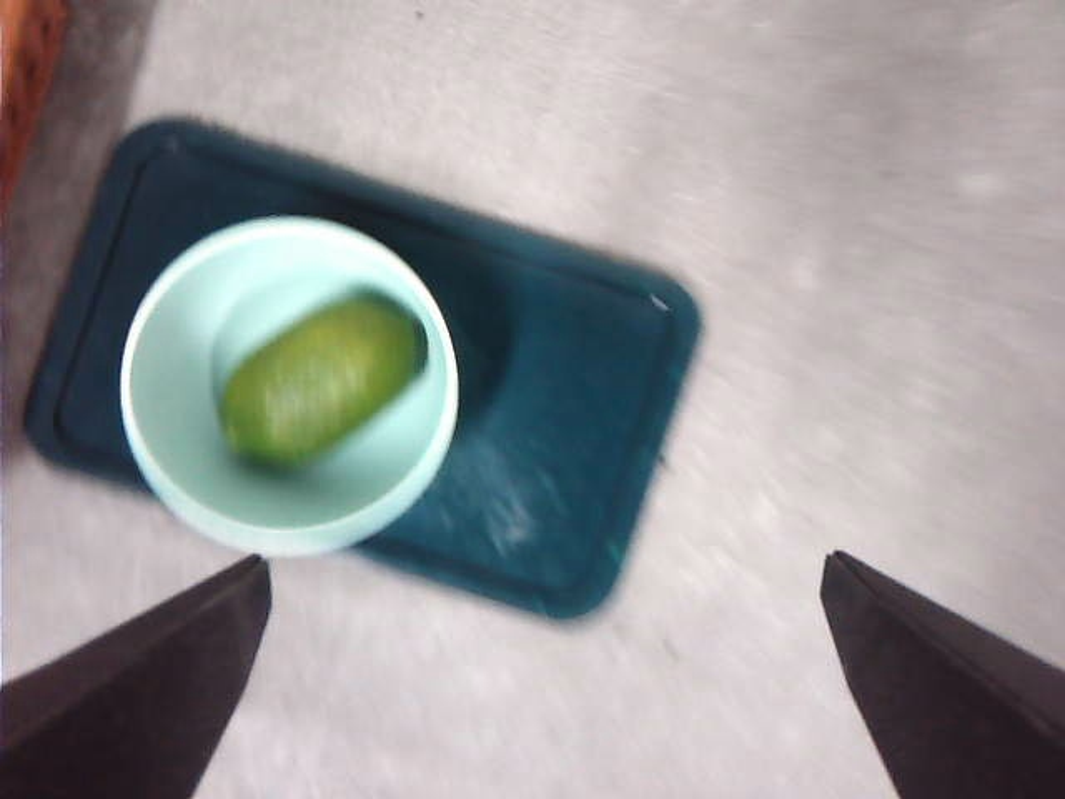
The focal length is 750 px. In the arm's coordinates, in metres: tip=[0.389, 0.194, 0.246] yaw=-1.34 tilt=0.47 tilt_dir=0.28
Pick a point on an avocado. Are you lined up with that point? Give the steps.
Avocado: at (318, 380)
Where the gripper would land: (556, 509)
Error right in the image: about -0.090 m
Error up in the image: about 0.050 m
Image right, in the arm's axes = (cos(yaw), sin(yaw)) = (cos(-1.34), sin(-1.34)) = (0.229, -0.973)
Image up, in the arm's axes = (-sin(yaw), cos(yaw)) = (0.973, 0.229)
Move = error right * image right + error up * image up = -0.090 * (0.229, -0.973) + 0.050 * (0.973, 0.229) = (0.028, 0.099) m
Target = tip + move = (0.389, 0.194) + (0.028, 0.099) = (0.417, 0.293) m
Length of the move = sqrt(0.028^2 + 0.099^2) = 0.103 m
Lined up (within 0.02 m)? 0.103 >= 0.02, so no
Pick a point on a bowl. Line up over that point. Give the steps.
Bowl: at (165, 476)
Where the gripper would land: (556, 509)
Error right in the image: about -0.142 m
Error up in the image: about 0.013 m
Image right, in the arm's axes = (cos(yaw), sin(yaw)) = (cos(-1.34), sin(-1.34)) = (0.229, -0.973)
Image up, in the arm's axes = (-sin(yaw), cos(yaw)) = (0.973, 0.229)
Move = error right * image right + error up * image up = -0.142 * (0.229, -0.973) + 0.013 * (0.973, 0.229) = (-0.020, 0.141) m
Target = tip + move = (0.389, 0.194) + (-0.020, 0.141) = (0.369, 0.335) m
Length of the move = sqrt((-0.020)^2 + 0.141^2) = 0.142 m
Already lined up (within 0.02 m)? 0.142 >= 0.02, so no
